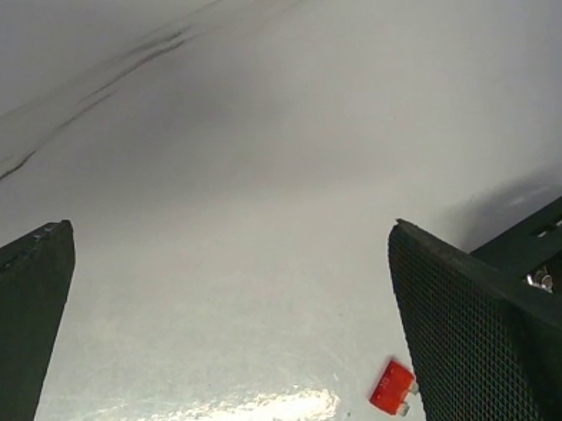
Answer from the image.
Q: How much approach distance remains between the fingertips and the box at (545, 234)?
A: 4.2 centimetres
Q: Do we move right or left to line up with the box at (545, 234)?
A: right
